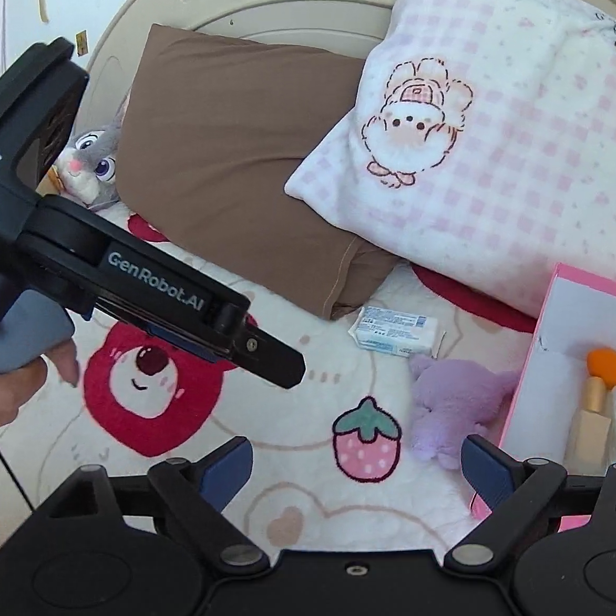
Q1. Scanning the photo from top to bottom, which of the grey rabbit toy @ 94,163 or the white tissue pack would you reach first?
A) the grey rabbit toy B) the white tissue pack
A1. A)

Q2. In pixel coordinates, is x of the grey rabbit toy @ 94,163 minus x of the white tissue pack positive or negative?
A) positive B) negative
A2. B)

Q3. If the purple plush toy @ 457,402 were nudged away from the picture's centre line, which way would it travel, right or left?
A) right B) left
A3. A)

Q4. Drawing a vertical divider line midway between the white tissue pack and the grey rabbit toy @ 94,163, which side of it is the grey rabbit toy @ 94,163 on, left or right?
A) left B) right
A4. A)

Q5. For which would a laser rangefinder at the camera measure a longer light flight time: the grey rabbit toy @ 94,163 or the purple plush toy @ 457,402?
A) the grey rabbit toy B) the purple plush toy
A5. A)

